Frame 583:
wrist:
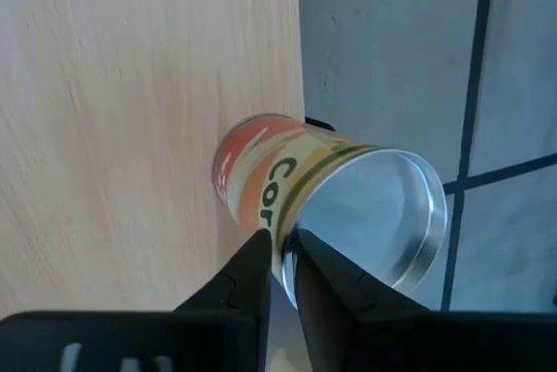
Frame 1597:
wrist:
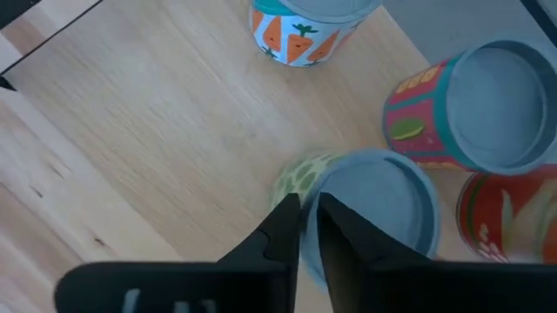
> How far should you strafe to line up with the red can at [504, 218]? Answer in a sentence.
Taken left-right from the claw, the red can at [504, 218] is located 119mm to the right.
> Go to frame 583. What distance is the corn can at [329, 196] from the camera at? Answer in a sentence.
Judging by eye, the corn can at [329, 196] is 121mm from the camera.
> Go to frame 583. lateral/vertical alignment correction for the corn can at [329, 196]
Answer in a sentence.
Before approaching the corn can at [329, 196], the arm must first move 18mm to the right and 11mm up.
